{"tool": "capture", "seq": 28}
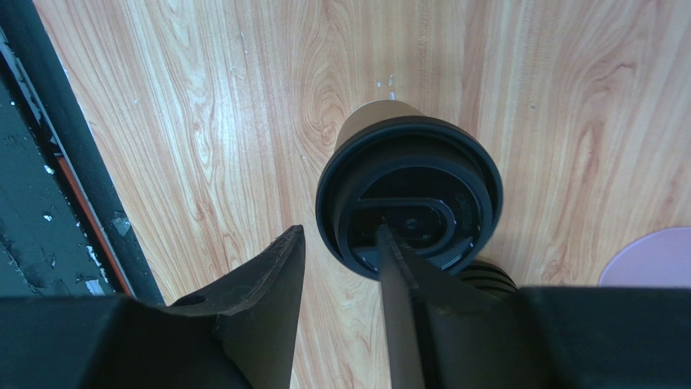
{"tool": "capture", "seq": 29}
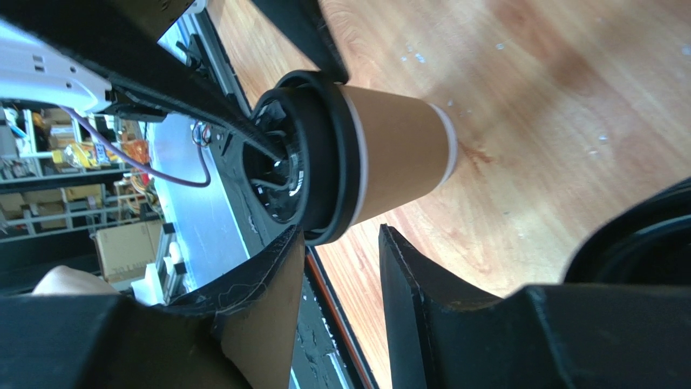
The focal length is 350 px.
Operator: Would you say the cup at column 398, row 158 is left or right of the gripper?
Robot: Right.
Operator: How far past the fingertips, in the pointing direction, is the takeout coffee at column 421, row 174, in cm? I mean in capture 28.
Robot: 1.4 cm.
